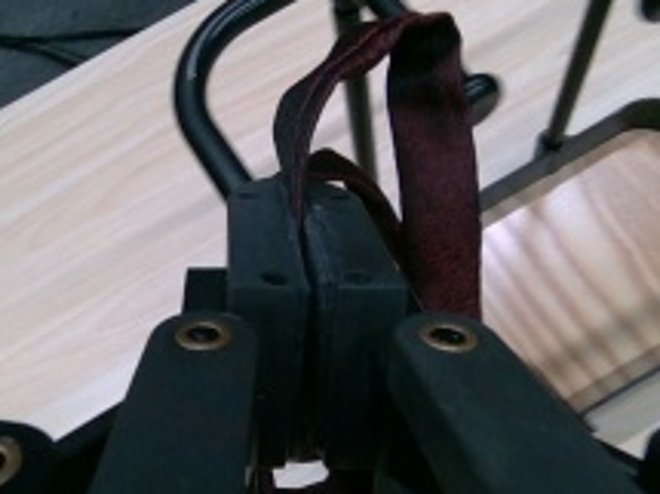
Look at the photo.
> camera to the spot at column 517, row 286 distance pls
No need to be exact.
The camera is 30 centimetres from the spot at column 517, row 286.
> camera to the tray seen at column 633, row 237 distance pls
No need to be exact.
The camera is 30 centimetres from the tray seen at column 633, row 237.
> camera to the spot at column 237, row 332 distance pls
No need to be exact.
The camera is 8 centimetres from the spot at column 237, row 332.
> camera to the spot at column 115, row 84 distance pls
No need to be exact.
The camera is 40 centimetres from the spot at column 115, row 84.
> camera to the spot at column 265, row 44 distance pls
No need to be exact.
The camera is 40 centimetres from the spot at column 265, row 44.
